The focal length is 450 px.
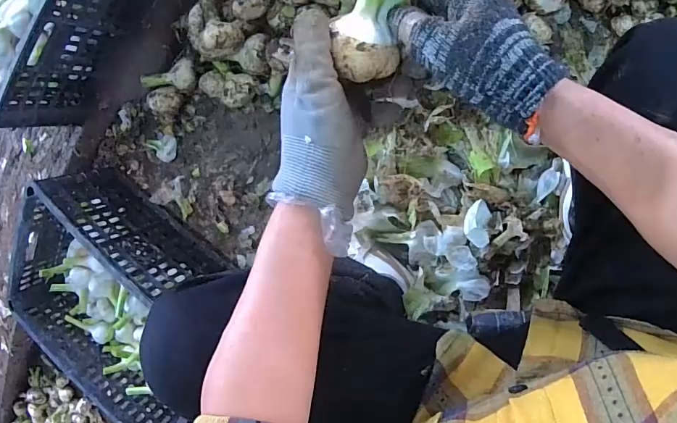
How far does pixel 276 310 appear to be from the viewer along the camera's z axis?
0.273m

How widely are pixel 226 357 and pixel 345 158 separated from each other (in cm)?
14.8

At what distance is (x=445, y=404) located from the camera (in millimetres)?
366

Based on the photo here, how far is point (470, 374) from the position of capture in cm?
35.7

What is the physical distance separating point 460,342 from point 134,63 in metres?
0.706

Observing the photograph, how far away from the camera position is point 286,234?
274mm

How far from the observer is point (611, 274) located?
0.312 m

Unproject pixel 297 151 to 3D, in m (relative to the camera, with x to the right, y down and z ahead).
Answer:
(-0.026, -0.037, 0.273)

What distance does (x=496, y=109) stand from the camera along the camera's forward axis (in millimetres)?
238

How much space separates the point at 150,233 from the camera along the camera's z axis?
77.9cm

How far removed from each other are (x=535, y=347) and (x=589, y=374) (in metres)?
0.097

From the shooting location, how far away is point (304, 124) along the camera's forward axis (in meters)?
0.267

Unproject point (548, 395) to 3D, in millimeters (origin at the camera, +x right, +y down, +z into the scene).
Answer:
(127, 116, 238)

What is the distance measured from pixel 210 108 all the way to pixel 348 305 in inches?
19.21

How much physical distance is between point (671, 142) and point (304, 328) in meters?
0.258

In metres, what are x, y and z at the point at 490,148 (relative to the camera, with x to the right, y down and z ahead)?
(0.218, -0.092, 0.613)

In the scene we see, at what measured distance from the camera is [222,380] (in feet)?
0.888
